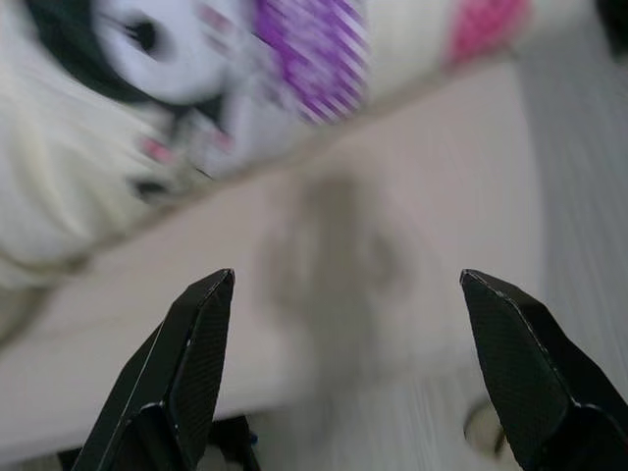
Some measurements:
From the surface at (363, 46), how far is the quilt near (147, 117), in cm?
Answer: 14.4 centimeters
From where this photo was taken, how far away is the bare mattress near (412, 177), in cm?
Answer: 32.6 centimeters
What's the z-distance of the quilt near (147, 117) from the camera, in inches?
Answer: 8.6 inches
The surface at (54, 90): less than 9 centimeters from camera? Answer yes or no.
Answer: no
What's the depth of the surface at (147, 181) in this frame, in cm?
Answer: 25.1 centimeters
